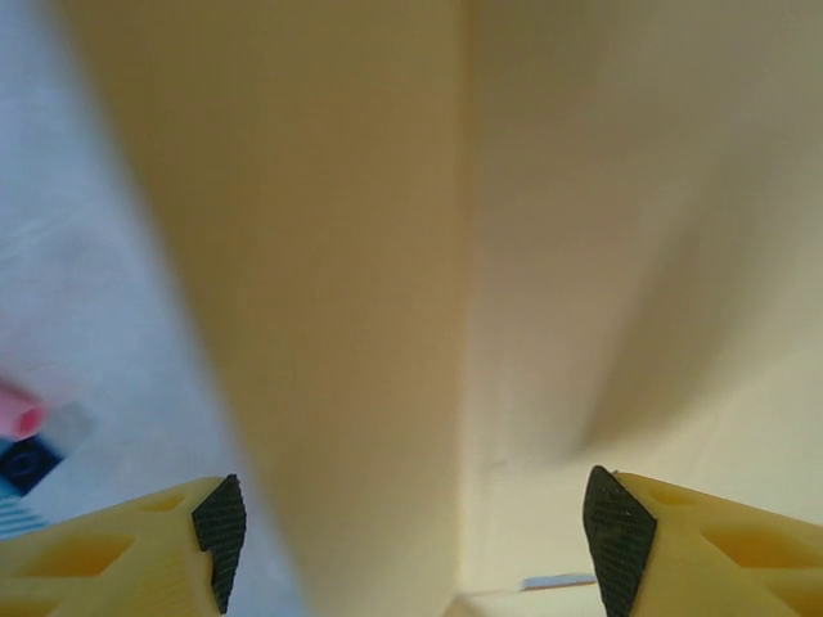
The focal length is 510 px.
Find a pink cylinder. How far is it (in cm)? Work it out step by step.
Position in the image: (21, 410)
Edge pixels: (22, 392), (22, 438)
Span in pixels = 438 - 392 = 46 px
True span ≈ 2.7 cm
Distance from the camera = focal length · true span / span in pixels = 510 · 2.7 / 46 = 29.9 cm
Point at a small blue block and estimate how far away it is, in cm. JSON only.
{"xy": [30, 459], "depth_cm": 32.8}
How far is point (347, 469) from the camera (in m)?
0.212
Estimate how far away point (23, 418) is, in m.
0.285
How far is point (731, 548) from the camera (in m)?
0.070
